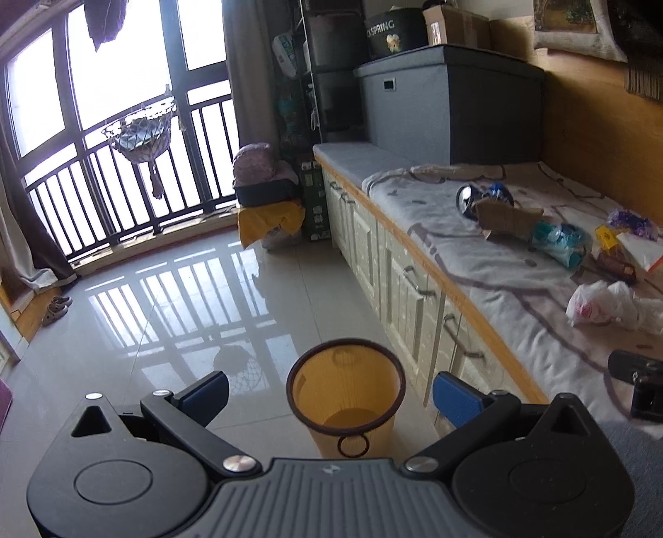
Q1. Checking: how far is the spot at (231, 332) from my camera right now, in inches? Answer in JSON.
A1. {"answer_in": 46.3}

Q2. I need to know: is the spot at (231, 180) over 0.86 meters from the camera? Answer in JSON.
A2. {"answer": true}

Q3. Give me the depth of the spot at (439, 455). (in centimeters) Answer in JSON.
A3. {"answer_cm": 6.2}

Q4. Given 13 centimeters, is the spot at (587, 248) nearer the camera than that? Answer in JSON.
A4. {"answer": false}

